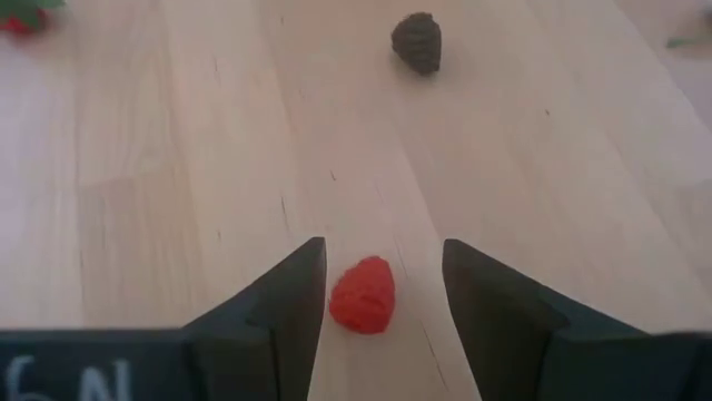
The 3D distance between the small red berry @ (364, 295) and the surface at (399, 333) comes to 0.9 inches.
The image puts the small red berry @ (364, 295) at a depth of 4.9 inches.
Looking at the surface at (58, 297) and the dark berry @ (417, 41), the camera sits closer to the surface at (58, 297).
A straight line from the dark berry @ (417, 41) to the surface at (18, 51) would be 7.9 inches long.
